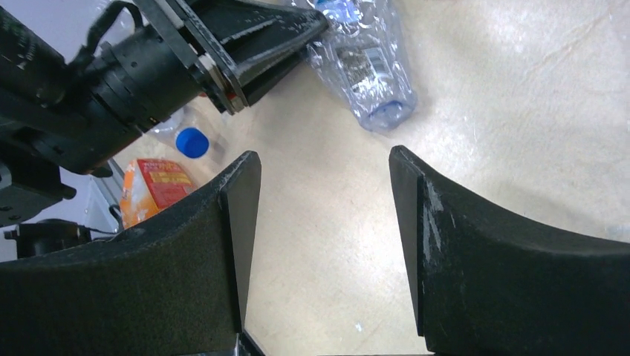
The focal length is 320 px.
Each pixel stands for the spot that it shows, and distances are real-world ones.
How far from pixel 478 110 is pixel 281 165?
7.75 inches

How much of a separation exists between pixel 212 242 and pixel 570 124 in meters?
0.217

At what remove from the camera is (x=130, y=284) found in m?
0.061

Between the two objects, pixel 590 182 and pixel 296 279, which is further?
pixel 296 279

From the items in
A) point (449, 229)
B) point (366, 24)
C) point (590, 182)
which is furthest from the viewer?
point (366, 24)

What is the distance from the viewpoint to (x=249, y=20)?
0.781 feet

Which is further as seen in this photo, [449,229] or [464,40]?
[464,40]

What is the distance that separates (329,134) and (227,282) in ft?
0.763

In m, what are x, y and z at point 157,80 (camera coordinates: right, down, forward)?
(-0.116, -0.072, 0.226)

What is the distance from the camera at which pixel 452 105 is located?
248 mm

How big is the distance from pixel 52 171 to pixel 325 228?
0.208 m

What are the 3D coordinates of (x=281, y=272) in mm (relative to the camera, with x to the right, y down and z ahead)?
(-35, 83, 294)

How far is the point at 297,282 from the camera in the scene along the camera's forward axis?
27.9cm

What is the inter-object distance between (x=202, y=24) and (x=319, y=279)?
0.212 metres

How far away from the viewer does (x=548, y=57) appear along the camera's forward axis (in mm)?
217

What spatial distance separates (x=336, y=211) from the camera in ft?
0.922

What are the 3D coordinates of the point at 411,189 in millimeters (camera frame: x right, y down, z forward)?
(31, 3, 111)

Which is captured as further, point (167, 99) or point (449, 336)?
point (167, 99)

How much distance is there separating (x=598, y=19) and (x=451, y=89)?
9.6 centimetres

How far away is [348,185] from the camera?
28.3cm

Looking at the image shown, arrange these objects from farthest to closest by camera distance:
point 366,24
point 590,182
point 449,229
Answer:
point 366,24, point 590,182, point 449,229

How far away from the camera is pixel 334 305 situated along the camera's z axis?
0.816ft

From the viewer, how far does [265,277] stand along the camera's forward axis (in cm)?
30.4
